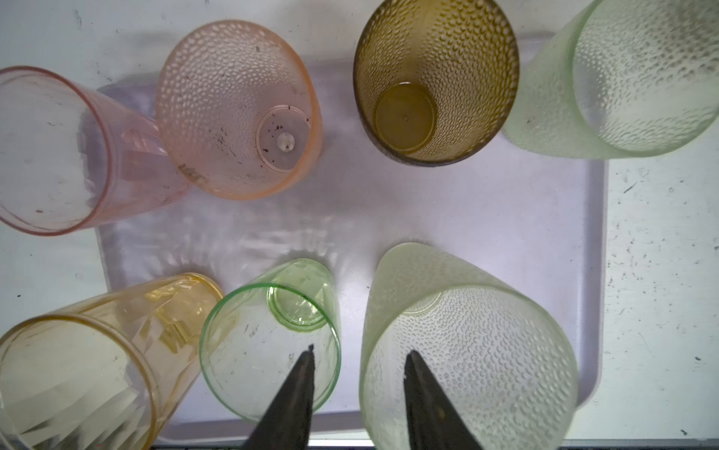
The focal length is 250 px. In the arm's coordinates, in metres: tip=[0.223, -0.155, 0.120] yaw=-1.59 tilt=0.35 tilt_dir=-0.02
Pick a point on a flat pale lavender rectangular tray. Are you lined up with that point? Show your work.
Flat pale lavender rectangular tray: pixel (427, 218)
Where the gripper would land: (355, 364)
Error right in the image ~ 0.057 m
Error up in the image ~ 0.040 m
Image right, in the arm's axes = (cos(yaw), sin(yaw)) = (cos(-1.59), sin(-1.59)) = (-0.019, -1.000)
Image up, in the arm's axes = (-sin(yaw), cos(yaw)) = (1.000, -0.019)
Move = error right * image right + error up * image up = 0.057 * (-0.019, -1.000) + 0.040 * (1.000, -0.019) = (0.039, -0.058) m
New position = tip + move = (0.223, -0.155) + (0.039, -0.058) = (0.262, -0.213) m
Distance to move = sqrt(0.039**2 + (-0.058)**2) = 0.070 m
Lined up (within 0.02 m)? 0.070 >= 0.02, so no
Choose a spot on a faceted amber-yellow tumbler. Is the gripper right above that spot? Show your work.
Faceted amber-yellow tumbler: pixel (90, 358)
Where the gripper would land: (355, 364)
Error right in the image ~ -0.170 m
Error up in the image ~ -0.040 m (as if seen from straight overhead; perspective puts the point's pixel above the landing spot)
Image right, in the arm's axes = (cos(yaw), sin(yaw)) = (cos(-1.59), sin(-1.59)) = (-0.019, -1.000)
Image up, in the arm's axes = (-sin(yaw), cos(yaw)) = (1.000, -0.019)
Move = error right * image right + error up * image up = -0.170 * (-0.019, -1.000) + (-0.040) * (1.000, -0.019) = (-0.037, 0.171) m
New position = tip + move = (0.223, -0.155) + (-0.037, 0.171) = (0.186, 0.016) m
Distance to move = sqrt((-0.037)**2 + 0.171**2) = 0.175 m
Lined up (within 0.02 m)? 0.175 >= 0.02, so no
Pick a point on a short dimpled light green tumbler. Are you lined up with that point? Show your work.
Short dimpled light green tumbler: pixel (637, 74)
Where the gripper would land: (355, 364)
Error right in the image ~ 0.162 m
Error up in the image ~ 0.121 m
Image right, in the arm's axes = (cos(yaw), sin(yaw)) = (cos(-1.59), sin(-1.59)) = (-0.019, -1.000)
Image up, in the arm's axes = (-sin(yaw), cos(yaw)) = (1.000, -0.019)
Move = error right * image right + error up * image up = 0.162 * (-0.019, -1.000) + 0.121 * (1.000, -0.019) = (0.118, -0.164) m
New position = tip + move = (0.223, -0.155) + (0.118, -0.164) = (0.341, -0.319) m
Distance to move = sqrt(0.118**2 + (-0.164)**2) = 0.202 m
Lined up (within 0.02 m)? 0.202 >= 0.02, so no
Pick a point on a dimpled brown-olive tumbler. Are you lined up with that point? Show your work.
Dimpled brown-olive tumbler: pixel (435, 82)
Where the gripper would land: (355, 364)
Error right in the image ~ 0.054 m
Error up in the image ~ 0.125 m
Image right, in the arm's axes = (cos(yaw), sin(yaw)) = (cos(-1.59), sin(-1.59)) = (-0.019, -1.000)
Image up, in the arm's axes = (-sin(yaw), cos(yaw)) = (1.000, -0.019)
Move = error right * image right + error up * image up = 0.054 * (-0.019, -1.000) + 0.125 * (1.000, -0.019) = (0.124, -0.056) m
New position = tip + move = (0.223, -0.155) + (0.124, -0.056) = (0.347, -0.211) m
Distance to move = sqrt(0.124**2 + (-0.056)**2) = 0.136 m
Lined up (within 0.02 m)? 0.136 >= 0.02, so no
